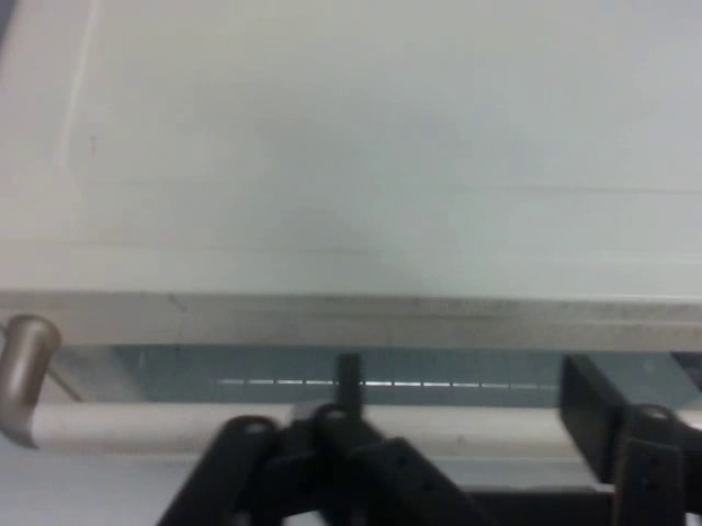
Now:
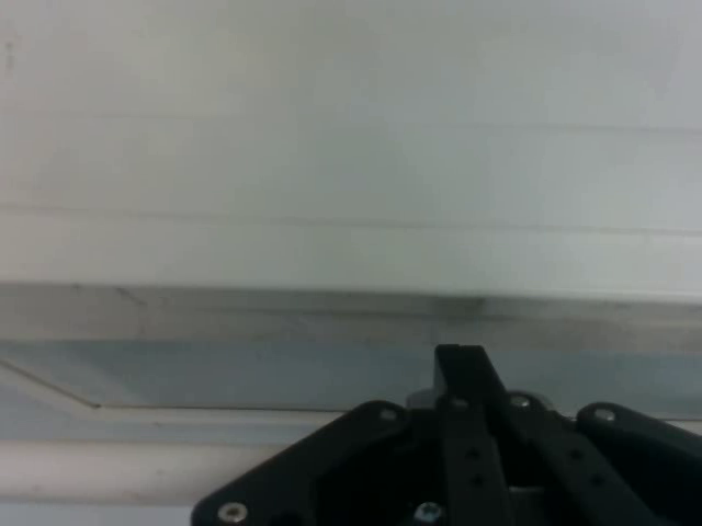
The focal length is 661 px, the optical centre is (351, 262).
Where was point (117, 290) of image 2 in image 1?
[168, 297]
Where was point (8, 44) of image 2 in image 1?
[93, 139]
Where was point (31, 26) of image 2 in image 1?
[108, 128]
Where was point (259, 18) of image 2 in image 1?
[262, 121]
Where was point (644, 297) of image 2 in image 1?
[522, 297]
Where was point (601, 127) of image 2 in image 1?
[493, 188]
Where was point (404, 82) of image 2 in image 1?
[360, 161]
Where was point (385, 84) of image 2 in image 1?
[347, 162]
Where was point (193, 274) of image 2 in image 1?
[219, 285]
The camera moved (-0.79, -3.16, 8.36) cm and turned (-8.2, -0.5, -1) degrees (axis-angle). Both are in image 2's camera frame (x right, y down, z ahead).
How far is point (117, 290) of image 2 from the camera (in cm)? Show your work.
Same point in image 1: (168, 297)
Lens distortion: small
With the camera's turn undone = (168, 297) rotated by (8.2, 0.5, 1) degrees = (174, 199)
Shift in y = 199 - 290 = -91 px
Pixels from centre = 199 - 262 = -63 px
Depth = (focal length * move down - pixels from centre * move ahead) / shift = (661 * (-3.16) - (-63) * 8.36) / (-91) = (-2088.76 - (-526.68)) / (-91) = -1562.08 / (-91) = 17.2 cm
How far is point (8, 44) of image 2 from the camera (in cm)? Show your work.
Same point in image 1: (93, 139)
Lens distortion: small
With the camera's turn undone = (93, 139) rotated by (8.2, 0.5, 1) degrees = (93, 34)
Shift in x = 93 - 8 = 85 px
Pixels from centre = 93 - 351 = -258 px
Depth = (focal length * move right - pixels from centre * move ahead) / shift = (661 * (-0.79) - (-258) * 8.36) / 85 = (-522.19 - (-2156.88)) / 85 = 1634.69 / 85 = 19.2 cm
